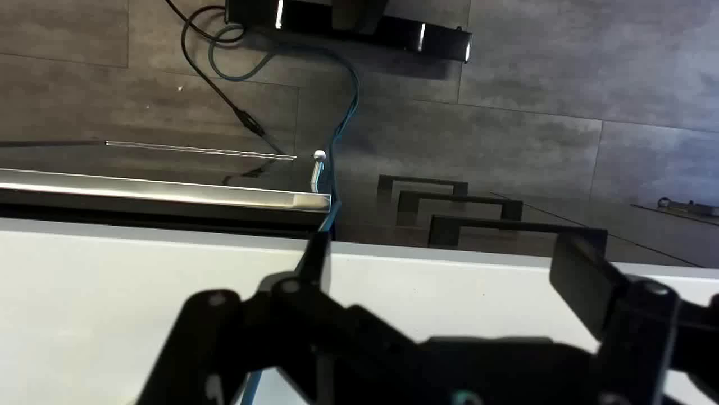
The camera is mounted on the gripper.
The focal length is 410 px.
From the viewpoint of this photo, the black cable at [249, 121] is 129.4 cm away.
